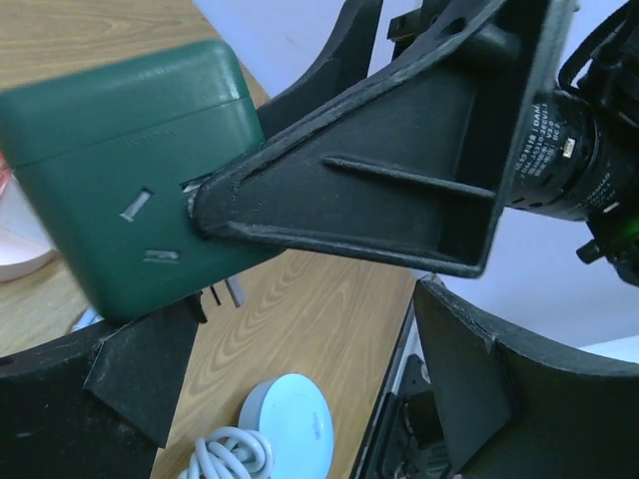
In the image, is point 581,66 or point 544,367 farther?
point 581,66

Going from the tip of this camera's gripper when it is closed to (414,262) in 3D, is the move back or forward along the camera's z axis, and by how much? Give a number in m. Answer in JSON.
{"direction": "back", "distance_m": 0.044}

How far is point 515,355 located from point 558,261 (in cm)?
67.4

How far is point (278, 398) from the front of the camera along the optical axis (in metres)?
0.34

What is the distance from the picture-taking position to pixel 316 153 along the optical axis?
97mm

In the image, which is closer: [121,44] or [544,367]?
[544,367]

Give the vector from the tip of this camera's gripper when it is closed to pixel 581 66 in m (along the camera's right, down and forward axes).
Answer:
(0.115, -0.092, 0.014)

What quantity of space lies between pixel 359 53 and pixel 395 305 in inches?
19.99

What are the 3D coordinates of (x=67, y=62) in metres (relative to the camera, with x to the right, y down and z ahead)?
(-0.269, -0.193, 0.407)

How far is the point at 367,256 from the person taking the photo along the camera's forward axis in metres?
0.10

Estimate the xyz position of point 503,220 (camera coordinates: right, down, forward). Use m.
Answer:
(0.305, -0.042, 0.654)

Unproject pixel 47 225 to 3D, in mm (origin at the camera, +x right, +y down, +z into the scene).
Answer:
(-60, -4, 84)

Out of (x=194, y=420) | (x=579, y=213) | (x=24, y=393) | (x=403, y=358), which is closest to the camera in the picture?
(x=24, y=393)

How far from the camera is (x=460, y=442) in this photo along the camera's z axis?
0.10 metres

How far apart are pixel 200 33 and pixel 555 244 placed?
668mm

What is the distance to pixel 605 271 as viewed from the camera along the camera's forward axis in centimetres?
62.8

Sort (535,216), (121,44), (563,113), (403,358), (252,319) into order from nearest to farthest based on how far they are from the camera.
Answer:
1. (563,113)
2. (252,319)
3. (121,44)
4. (403,358)
5. (535,216)

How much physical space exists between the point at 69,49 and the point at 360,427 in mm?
530

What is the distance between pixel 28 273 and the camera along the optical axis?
29.0 cm

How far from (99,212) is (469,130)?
0.10 m

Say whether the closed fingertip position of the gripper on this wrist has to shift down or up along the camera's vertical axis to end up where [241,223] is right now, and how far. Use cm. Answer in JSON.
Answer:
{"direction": "up", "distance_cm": 2.1}

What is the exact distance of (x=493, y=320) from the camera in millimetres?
100

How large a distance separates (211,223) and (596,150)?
16.3 cm

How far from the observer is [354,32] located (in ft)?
0.54

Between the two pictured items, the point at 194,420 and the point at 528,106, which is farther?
the point at 194,420

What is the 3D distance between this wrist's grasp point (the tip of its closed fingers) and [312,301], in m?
0.35

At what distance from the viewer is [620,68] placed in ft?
0.49
